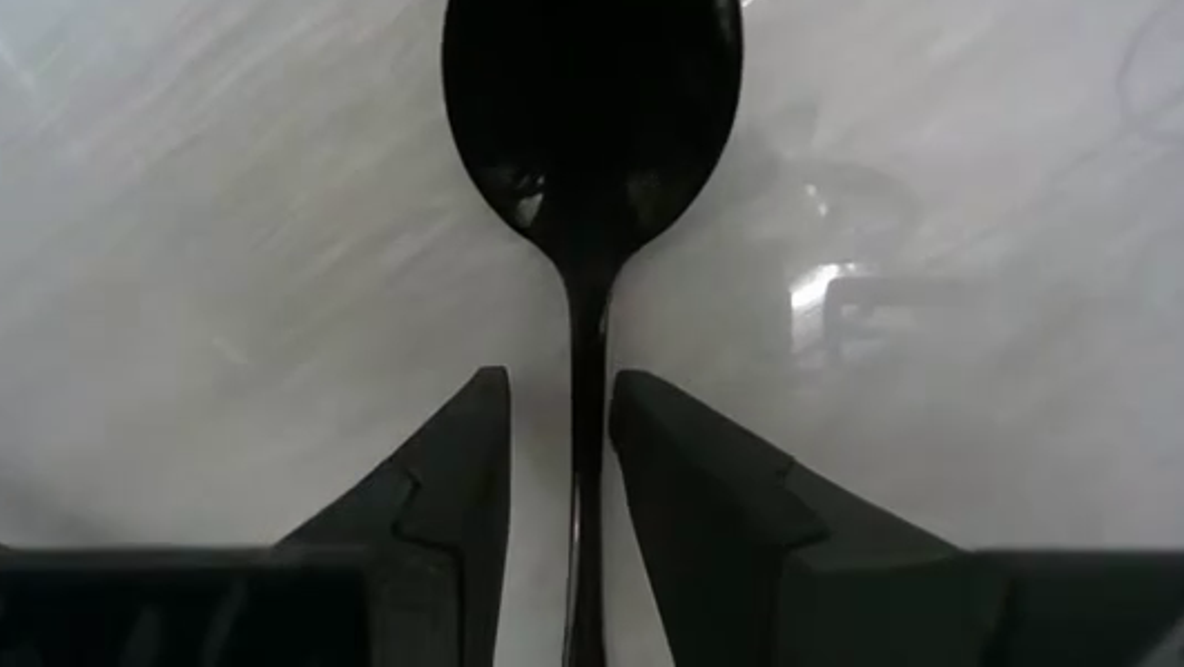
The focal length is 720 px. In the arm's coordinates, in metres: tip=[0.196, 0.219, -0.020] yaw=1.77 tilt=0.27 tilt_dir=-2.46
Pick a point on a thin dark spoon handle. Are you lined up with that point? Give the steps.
Thin dark spoon handle: pixel (583, 601)
Going straight down, the gripper lands at: (570, 397)
Offset right in the picture: about 0.003 m
Offset up in the picture: about -0.026 m
Picture right, in the arm's axes = (cos(yaw), sin(yaw)) = (cos(1.77), sin(1.77)) = (-0.198, 0.980)
Picture up, in the arm's axes = (-sin(yaw), cos(yaw)) = (-0.980, -0.198)
Move = offset right * picture right + offset up * picture up = 0.003 * (-0.198, 0.980) + (-0.026) * (-0.980, -0.198) = (0.025, 0.008) m
New position = tip + move = (0.196, 0.219) + (0.025, 0.008) = (0.221, 0.227) m
Distance to move = sqrt(0.025^2 + 0.008^2) = 0.026 m
Lined up (within 0.02 m)? 0.026 >= 0.02, so no
